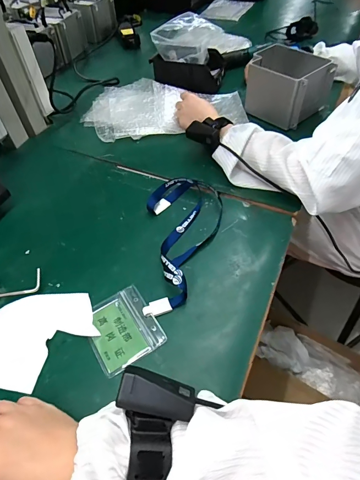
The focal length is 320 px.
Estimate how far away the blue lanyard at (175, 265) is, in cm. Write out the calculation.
Opposite edges: (175, 178), (170, 312)
Actual size: about 20.9 cm
Size in pixels = sqrt((175 - 170)^2 + (312 - 178)^2) = 134 px
Distance = focal length * actual size / size in pixels = 320 * 20.9 / 134 = 49.9 cm
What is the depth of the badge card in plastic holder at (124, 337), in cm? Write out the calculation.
Opposite edges: (96, 357), (156, 318)
Actual size: about 9.5 cm
Size in pixels = sqrt((156 - 96)^2 + (357 - 318)^2) = 72 px
Distance = focal length * actual size / size in pixels = 320 * 9.5 / 72 = 42.2 cm
